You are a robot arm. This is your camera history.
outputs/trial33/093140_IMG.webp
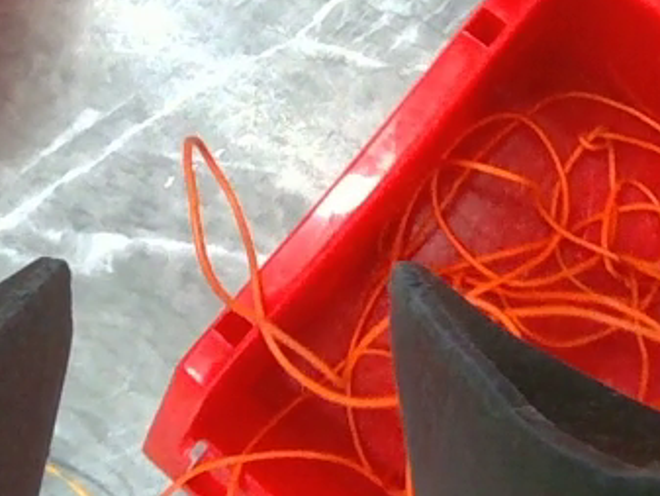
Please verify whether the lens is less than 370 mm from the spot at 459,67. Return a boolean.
True
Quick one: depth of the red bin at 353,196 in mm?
195
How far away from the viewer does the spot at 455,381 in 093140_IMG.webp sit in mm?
103
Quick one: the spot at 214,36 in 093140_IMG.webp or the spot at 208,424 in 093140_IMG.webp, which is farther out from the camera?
spot at 214,36 in 093140_IMG.webp
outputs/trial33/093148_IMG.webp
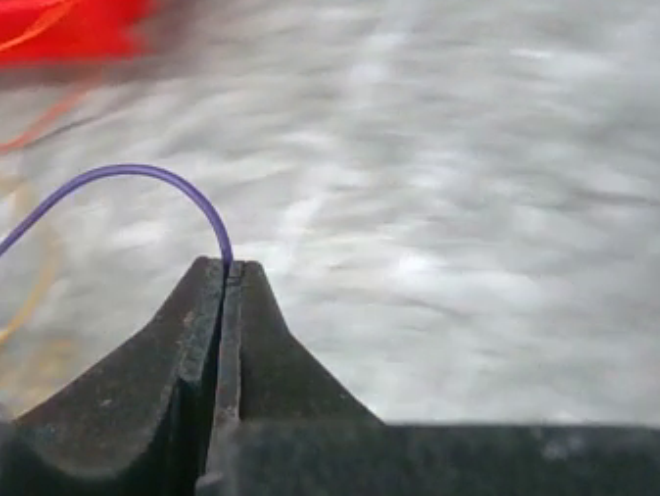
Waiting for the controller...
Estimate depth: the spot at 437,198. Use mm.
295
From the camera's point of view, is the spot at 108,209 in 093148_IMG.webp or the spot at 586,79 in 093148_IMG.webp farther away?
spot at 108,209 in 093148_IMG.webp
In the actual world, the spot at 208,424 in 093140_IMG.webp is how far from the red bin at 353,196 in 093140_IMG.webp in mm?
76
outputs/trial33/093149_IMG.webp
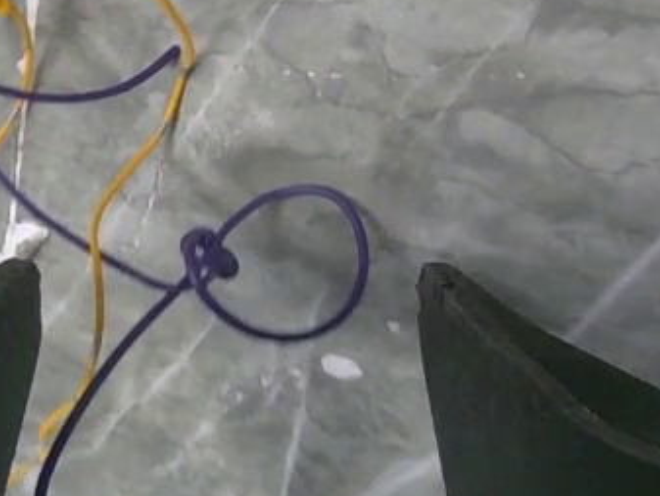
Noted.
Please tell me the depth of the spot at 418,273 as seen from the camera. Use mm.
160
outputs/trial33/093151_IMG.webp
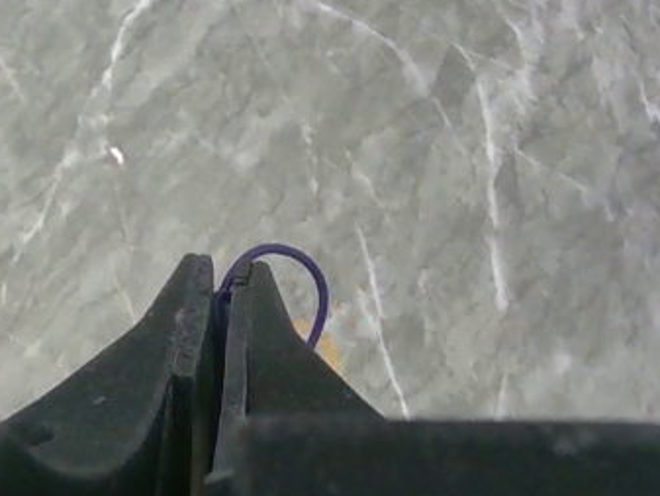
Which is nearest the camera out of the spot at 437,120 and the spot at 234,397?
spot at 234,397
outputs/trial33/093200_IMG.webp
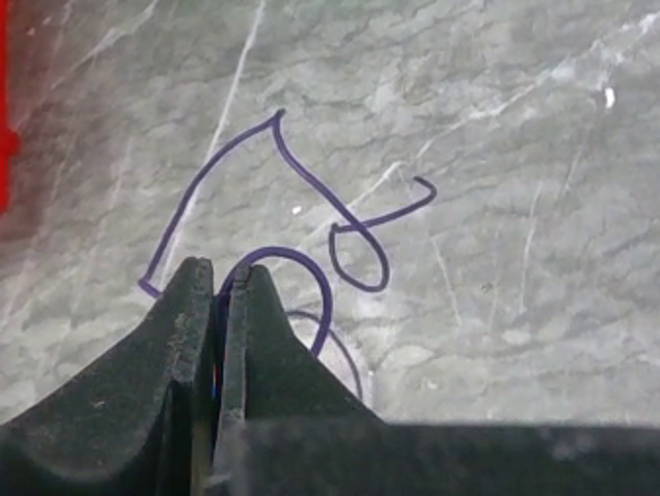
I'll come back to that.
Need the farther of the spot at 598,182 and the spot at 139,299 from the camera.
spot at 139,299
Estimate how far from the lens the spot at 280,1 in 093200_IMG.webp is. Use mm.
376
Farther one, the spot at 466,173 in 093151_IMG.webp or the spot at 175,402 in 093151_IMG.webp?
spot at 466,173 in 093151_IMG.webp
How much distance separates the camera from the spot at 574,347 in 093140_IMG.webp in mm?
260
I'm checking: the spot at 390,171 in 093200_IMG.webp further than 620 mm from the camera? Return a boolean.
False
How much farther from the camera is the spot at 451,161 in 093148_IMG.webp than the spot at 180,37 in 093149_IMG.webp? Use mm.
133
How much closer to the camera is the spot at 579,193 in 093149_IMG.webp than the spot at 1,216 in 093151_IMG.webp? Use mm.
191
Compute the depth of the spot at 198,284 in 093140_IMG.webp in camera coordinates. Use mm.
278
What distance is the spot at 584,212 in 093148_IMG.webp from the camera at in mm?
281
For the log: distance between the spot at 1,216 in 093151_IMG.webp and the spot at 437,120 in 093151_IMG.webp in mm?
177
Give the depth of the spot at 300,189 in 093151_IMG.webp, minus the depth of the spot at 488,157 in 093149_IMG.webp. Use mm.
170
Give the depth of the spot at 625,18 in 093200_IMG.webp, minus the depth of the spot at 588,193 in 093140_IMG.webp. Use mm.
65
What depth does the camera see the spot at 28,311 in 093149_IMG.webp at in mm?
136
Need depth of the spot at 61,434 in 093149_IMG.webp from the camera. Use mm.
212
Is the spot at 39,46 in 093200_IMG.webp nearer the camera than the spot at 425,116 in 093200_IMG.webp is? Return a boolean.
False
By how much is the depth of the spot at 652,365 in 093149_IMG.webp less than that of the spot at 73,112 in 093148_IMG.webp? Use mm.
195
